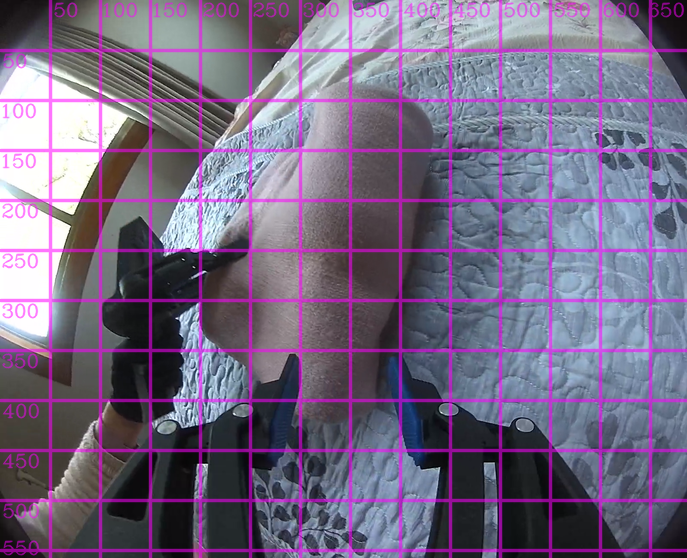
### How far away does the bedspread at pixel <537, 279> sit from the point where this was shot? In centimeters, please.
about 13.9cm

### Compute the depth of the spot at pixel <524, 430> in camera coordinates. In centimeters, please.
about 6.1cm

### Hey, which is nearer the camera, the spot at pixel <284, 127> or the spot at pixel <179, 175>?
the spot at pixel <284, 127>

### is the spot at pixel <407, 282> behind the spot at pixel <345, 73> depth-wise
no

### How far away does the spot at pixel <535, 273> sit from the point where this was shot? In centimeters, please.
about 14.2cm

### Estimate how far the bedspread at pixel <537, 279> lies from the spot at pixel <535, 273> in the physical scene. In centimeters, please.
about 0.5cm

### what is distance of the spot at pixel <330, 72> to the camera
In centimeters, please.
about 41.1cm

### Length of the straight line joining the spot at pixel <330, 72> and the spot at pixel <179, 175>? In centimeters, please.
about 106.3cm

